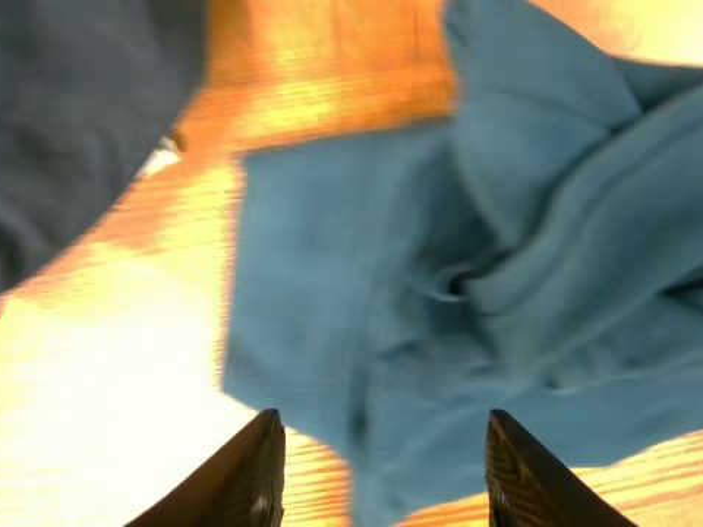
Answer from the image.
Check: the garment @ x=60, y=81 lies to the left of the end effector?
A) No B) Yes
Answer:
B)
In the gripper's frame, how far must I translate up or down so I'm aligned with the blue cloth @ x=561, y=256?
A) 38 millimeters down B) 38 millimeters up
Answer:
A)
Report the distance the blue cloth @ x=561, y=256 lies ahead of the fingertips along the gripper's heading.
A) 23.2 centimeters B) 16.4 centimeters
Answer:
B)
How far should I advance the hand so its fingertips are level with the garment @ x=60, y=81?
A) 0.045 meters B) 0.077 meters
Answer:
B)
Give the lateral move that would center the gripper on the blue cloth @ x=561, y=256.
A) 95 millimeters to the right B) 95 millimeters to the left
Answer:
A)
